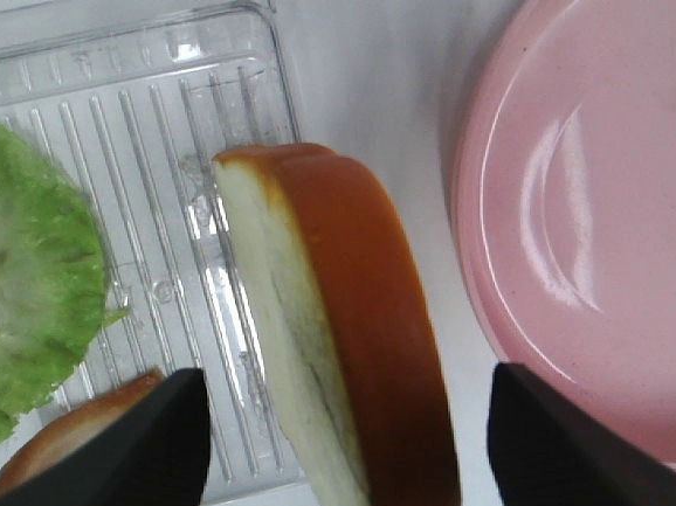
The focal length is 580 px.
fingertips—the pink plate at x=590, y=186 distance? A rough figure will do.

16 centimeters

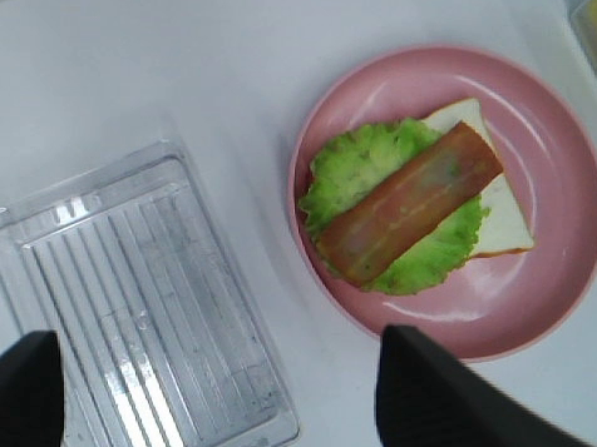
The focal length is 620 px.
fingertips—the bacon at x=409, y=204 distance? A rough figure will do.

30 centimeters

